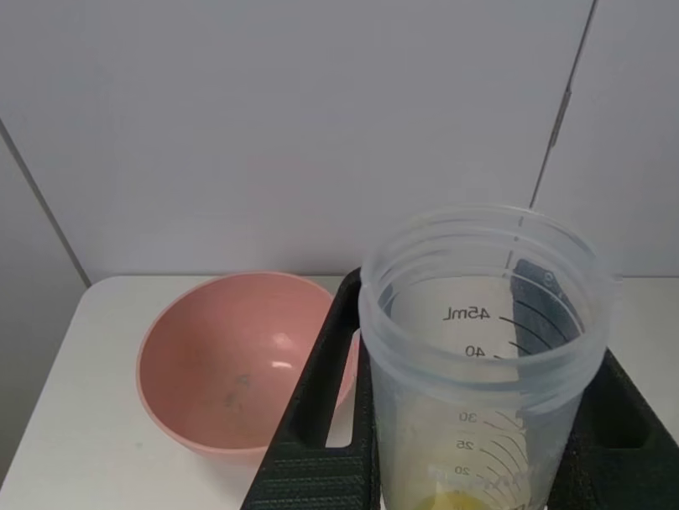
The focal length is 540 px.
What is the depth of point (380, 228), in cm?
47.7
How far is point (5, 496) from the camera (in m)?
0.385
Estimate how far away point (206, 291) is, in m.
0.410
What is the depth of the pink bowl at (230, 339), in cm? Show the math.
Physical size ≈ 13.7 cm
Edge pixels: (184, 444), (259, 272)
Apparent size = √((259 − 184)² + (444 − 272)²) = 188 px
Distance from the camera = focal length × physical size ÷ apparent size = 540 × 13.7 ÷ 188 = 39.4 cm
